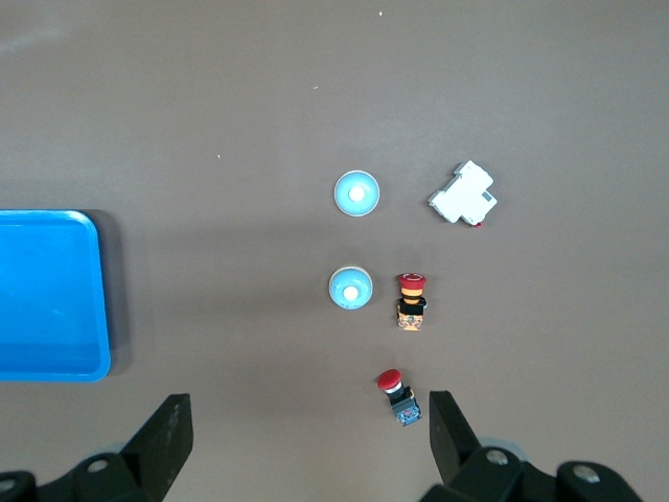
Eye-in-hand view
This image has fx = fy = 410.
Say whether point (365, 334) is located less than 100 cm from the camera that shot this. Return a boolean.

True

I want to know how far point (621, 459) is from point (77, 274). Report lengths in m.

0.891 m

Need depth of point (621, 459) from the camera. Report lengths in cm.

62.6 cm

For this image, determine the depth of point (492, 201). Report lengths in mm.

540 mm

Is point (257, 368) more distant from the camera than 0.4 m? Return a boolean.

True

